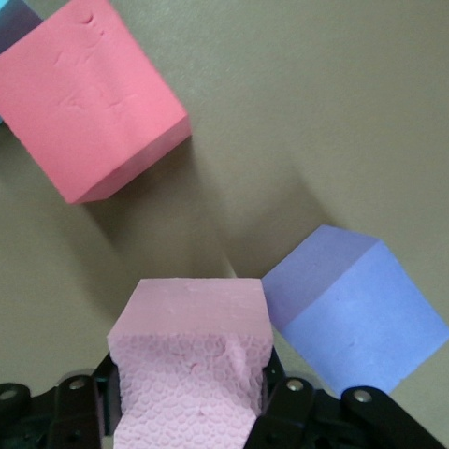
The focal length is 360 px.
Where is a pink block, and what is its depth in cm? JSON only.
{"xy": [77, 89], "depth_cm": 13.8}
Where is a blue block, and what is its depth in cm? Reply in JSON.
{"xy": [344, 304], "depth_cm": 15.5}
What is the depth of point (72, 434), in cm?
8.5
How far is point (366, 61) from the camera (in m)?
0.202
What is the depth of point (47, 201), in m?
0.201
